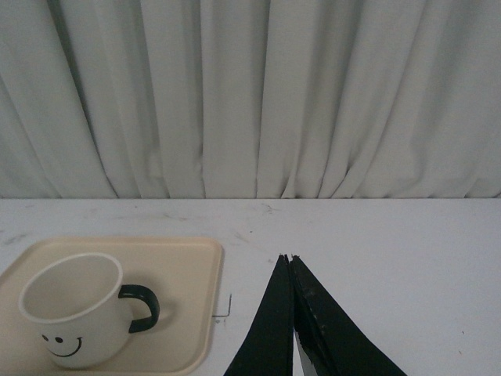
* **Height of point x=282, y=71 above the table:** 249 mm.
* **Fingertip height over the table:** 265 mm.
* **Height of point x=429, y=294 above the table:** 0 mm.
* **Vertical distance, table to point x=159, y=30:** 304 mm.
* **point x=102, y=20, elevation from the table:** 316 mm.
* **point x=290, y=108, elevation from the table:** 194 mm.
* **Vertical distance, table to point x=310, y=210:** 0 mm.
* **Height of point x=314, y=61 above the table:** 261 mm.
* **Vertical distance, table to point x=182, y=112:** 189 mm.
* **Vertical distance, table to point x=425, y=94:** 212 mm.
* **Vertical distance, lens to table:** 336 mm.
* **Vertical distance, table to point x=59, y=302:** 64 mm.
